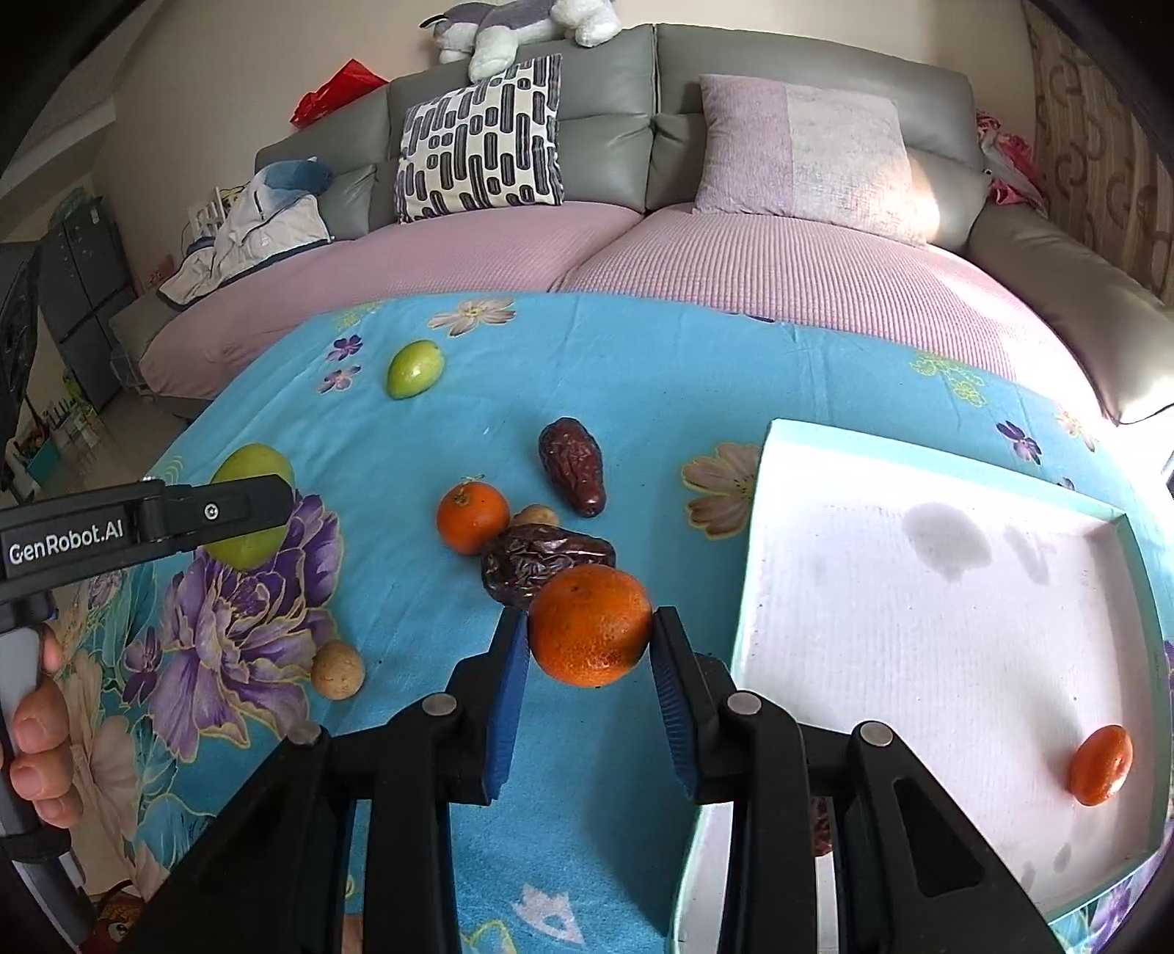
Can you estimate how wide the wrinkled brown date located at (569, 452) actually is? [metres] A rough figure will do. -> approximately 0.03 m
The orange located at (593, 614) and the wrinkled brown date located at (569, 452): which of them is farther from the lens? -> the wrinkled brown date
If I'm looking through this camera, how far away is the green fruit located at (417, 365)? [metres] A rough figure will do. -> approximately 0.31 m
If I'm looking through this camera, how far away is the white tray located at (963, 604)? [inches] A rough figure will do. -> approximately 6 in
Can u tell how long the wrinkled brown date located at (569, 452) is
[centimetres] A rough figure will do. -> approximately 5 cm
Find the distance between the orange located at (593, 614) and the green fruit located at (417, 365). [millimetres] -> approximately 269 mm
